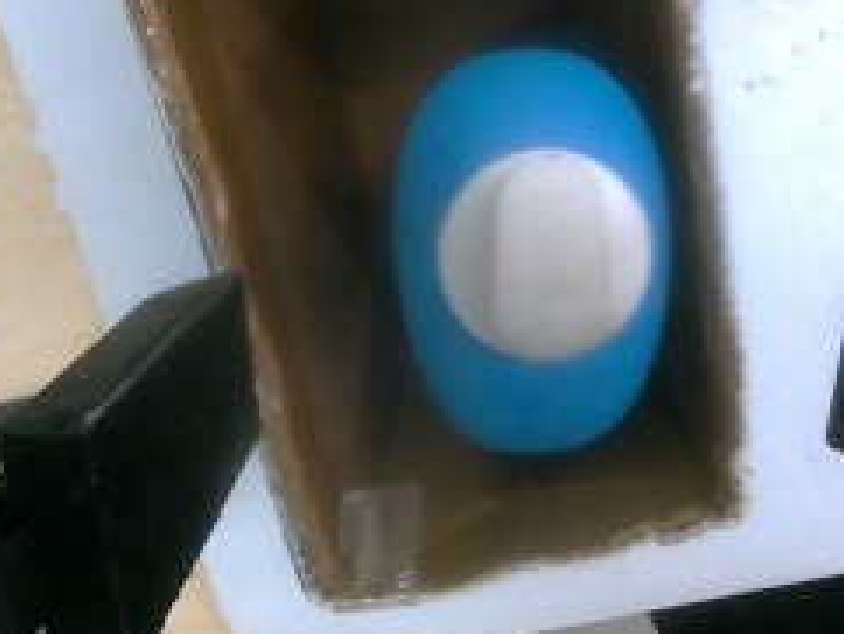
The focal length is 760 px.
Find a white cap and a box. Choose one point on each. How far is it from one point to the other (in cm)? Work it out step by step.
White cap: pixel (544, 239), depth ≈ 11.9 cm
Box: pixel (330, 26), depth ≈ 29.2 cm
Gap across the image ≈ 11.5 cm
Depth gap = 29.2 - 11.9 = 17.3 cm
Straight-line distance = √(gap across the image² + depth gap²) = √(11.5² + 17.3²) = 20.8 cm
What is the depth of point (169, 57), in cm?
14.3
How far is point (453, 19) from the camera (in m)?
0.291
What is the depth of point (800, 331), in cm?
31.5
